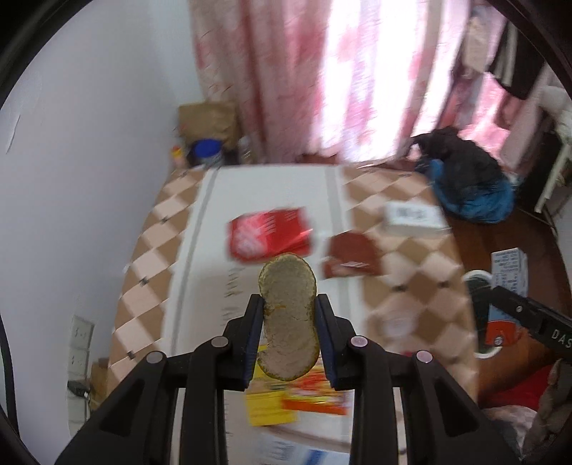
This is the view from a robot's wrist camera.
camera-to-spot at pixel (204, 282) distance	29 cm
larger camera distance the spot at pixel (469, 190) or the spot at pixel (176, 250)	The spot at pixel (469, 190)
the spot at pixel (123, 265) depth	64 cm
